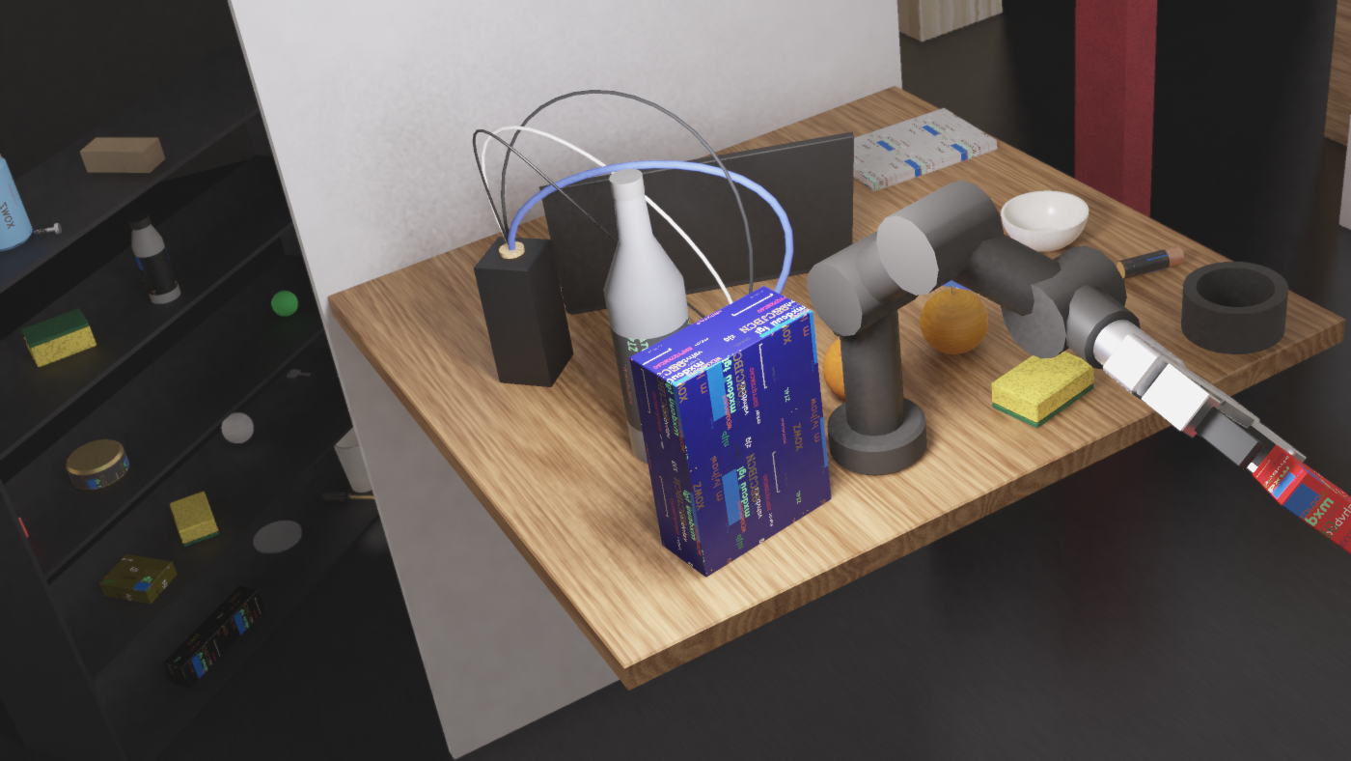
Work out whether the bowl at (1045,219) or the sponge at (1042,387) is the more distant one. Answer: the bowl
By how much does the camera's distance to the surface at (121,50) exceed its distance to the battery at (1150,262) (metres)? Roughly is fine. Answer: 2.3m
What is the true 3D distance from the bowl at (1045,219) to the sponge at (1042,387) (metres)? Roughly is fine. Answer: 0.4m
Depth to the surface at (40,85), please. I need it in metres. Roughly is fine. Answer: 4.1m
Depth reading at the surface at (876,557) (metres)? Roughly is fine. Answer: 1.5m
